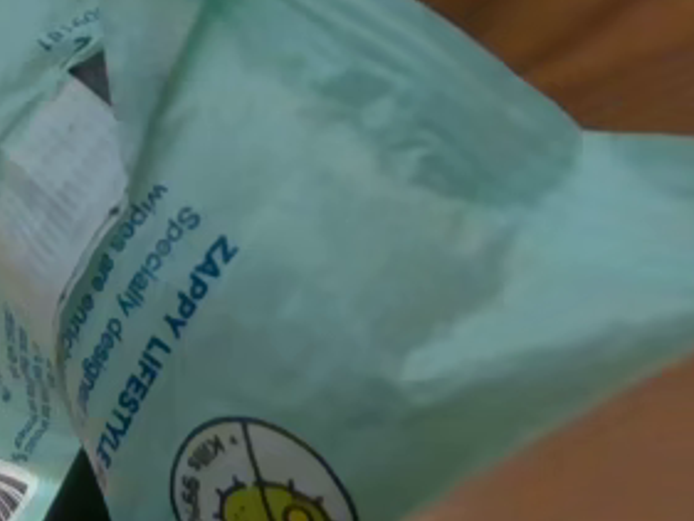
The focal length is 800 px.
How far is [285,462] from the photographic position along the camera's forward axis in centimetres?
6.3

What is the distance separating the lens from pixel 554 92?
21.7 centimetres

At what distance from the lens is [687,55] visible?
0.231 meters

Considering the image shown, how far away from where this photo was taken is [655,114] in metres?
0.228

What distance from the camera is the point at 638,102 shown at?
226 millimetres

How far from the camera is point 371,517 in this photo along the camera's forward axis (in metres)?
0.064

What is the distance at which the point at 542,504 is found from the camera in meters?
0.224

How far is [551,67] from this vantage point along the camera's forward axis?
216 mm

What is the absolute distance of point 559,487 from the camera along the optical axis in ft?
0.739
